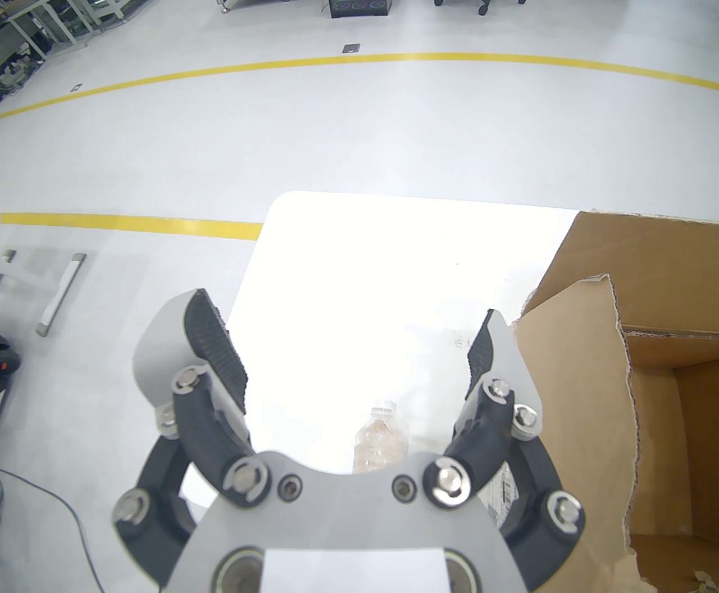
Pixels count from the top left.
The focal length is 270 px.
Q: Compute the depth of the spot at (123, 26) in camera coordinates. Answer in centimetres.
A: 264.9 cm.
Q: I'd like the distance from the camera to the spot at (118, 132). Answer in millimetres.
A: 1822 mm.
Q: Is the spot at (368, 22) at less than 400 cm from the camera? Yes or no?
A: Yes.
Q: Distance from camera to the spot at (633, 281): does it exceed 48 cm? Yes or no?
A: No.
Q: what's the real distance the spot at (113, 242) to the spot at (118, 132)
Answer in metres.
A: 1.037 m.
